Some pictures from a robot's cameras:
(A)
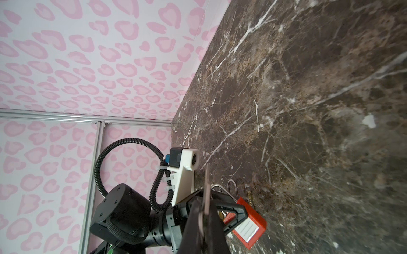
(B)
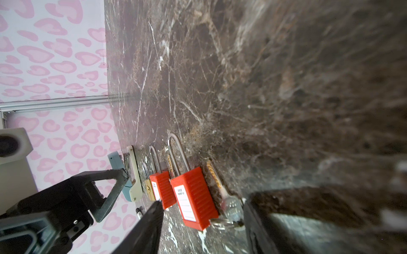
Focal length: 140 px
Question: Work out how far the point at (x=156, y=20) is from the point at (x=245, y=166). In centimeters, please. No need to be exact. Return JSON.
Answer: {"value_cm": 16}

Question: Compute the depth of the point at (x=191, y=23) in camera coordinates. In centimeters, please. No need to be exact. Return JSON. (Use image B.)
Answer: {"value_cm": 11}

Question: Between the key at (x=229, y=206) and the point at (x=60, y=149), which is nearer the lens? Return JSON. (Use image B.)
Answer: {"value": "key at (x=229, y=206)"}

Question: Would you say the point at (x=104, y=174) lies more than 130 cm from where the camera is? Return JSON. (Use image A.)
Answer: {"value": false}

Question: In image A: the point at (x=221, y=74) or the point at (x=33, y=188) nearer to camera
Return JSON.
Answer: {"value": "point at (x=221, y=74)"}

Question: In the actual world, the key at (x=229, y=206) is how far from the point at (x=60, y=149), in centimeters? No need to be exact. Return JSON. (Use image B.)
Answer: {"value_cm": 88}

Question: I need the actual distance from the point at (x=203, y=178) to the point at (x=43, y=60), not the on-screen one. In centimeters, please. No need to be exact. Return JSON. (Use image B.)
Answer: {"value_cm": 69}

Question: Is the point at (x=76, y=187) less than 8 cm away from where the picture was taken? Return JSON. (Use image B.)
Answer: {"value": false}

